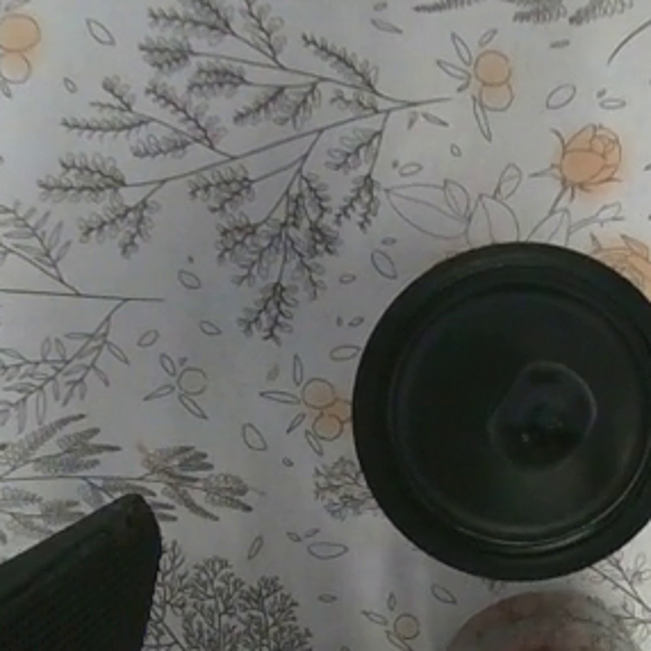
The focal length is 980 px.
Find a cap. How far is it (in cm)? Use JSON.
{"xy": [520, 399], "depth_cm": 17.0}
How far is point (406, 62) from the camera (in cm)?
28.4
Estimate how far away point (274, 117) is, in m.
0.284
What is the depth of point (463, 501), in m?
0.174
